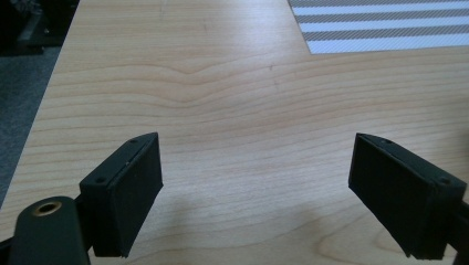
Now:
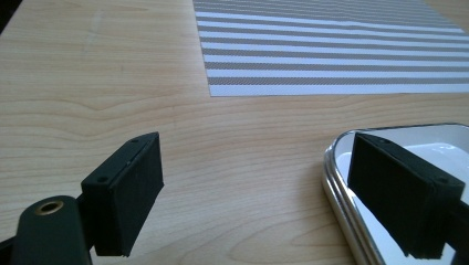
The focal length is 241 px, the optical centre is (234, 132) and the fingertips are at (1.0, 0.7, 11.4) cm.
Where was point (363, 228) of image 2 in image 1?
out of view
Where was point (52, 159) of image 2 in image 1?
[152, 128]
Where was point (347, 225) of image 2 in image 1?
out of view
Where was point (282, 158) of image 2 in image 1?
[415, 125]
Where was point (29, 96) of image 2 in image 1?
[117, 62]
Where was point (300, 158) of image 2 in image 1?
[438, 125]
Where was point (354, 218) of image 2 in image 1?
out of view
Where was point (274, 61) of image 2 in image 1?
[378, 10]
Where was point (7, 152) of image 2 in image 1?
[107, 121]
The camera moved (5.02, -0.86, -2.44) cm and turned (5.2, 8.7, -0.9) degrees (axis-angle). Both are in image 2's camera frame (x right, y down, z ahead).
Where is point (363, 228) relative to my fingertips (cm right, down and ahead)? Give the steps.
In image 1: out of view, so can't triangulate
Estimated depth ≈ 13.1 cm
Right of the camera = (x - centre x) * depth / focal length = (363 - 234) * 13.1 / 241 = 7.0 cm
Down from the camera = (y - centre y) * depth / focal length = (228 - 132) * 13.1 / 241 = 5.2 cm
Offset = (right, down, depth) - fingertips = (7.0, 5.2, 13.1) - (1.0, 0.7, 11.4) = (6.0, 4.5, 1.7) cm
Would the fingertips close on that exact spot? no
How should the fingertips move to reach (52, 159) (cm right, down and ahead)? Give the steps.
In image 1: (152, 128)
Lens distortion: small
Without the rotation = (152, 128) rotated by (-5.2, -8.7, 0.9) degrees = (108, 149)
Disparity in x = 108 - 52 = 56 px
Pixels from centre = 108 - 234 = -126 px
Depth = (focal length * move right - pixels from centre * move ahead) / disparity = (241 * 5.02 - (-126) * (-2.44)) / 56 = (1209.82 - 307.44) / 56 = 902.38 / 56 = 16.1 cm
Right of the camera = (x - centre x) * depth / focal length = (52 - 234) * 16.1 / 241 = -12.2 cm
Down from the camera = (y - centre y) * depth / focal length = (159 - 132) * 16.1 / 241 = 1.8 cm
Offset = (right, down, depth) - fingertips = (-12.2, 1.8, 16.1) - (1.0, 0.7, 11.4) = (-13.2, 1.1, 4.7) cm
Would the fingertips close on that exact spot? no
